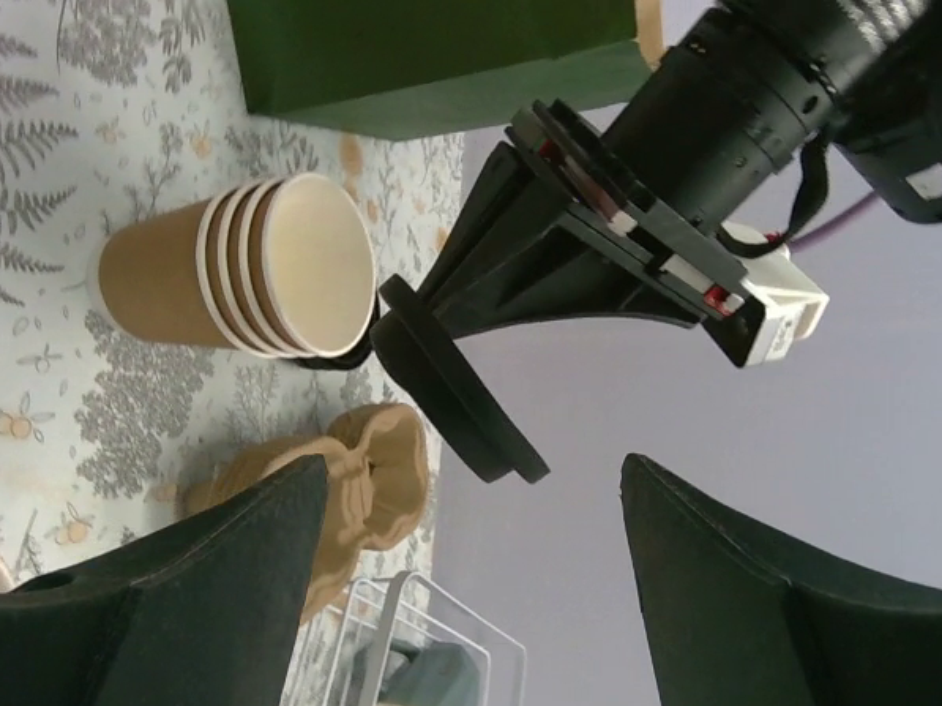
Prompt: lateral offset of the green bag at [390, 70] from the end effector's fingertips. No need to be exact. Spell it out.
Response: left by five centimetres

Prompt: How far laterally do the gripper fingers have to travel to be aligned with the cup at [310, 245]? No need to be exact. Spell it out.
Response: left by eight centimetres

Prompt: How far in the gripper's pointing direction does the green bag lie beyond the fingertips? No need to be exact. Spell it out.
Response: thirty-two centimetres

Prompt: How far in the gripper's pointing direction does the cup at [310, 245] lie beyond the fingertips? No need to be exact. Spell it out.
Response: seventeen centimetres

